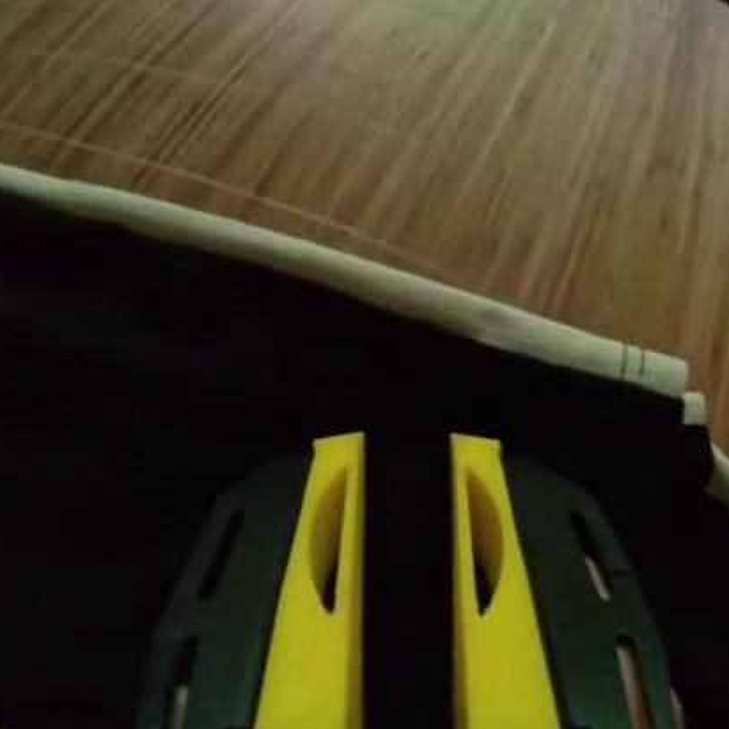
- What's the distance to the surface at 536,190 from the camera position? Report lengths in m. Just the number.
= 0.223
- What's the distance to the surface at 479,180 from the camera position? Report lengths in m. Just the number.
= 0.223
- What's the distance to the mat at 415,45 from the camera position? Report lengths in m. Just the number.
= 0.251
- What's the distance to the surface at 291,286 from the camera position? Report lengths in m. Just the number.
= 0.164
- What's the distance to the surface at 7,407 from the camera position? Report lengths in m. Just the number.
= 0.162
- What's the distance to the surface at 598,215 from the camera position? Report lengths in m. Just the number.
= 0.222
